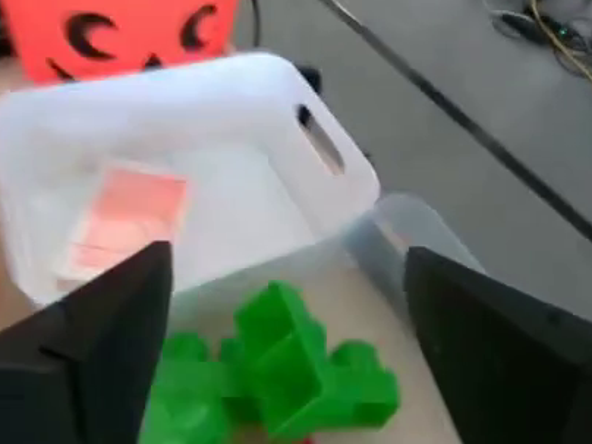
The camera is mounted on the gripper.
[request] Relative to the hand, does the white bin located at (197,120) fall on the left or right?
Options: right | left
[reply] left
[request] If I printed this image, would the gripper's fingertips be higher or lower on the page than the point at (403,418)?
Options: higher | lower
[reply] higher
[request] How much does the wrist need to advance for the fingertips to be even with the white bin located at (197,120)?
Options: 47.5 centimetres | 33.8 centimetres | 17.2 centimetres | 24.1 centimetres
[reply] 24.1 centimetres
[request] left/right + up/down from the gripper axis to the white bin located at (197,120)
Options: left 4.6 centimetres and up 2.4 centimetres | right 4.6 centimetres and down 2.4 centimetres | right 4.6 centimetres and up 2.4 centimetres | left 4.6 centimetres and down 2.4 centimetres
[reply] left 4.6 centimetres and down 2.4 centimetres
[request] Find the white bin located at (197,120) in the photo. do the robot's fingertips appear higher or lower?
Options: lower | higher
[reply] lower
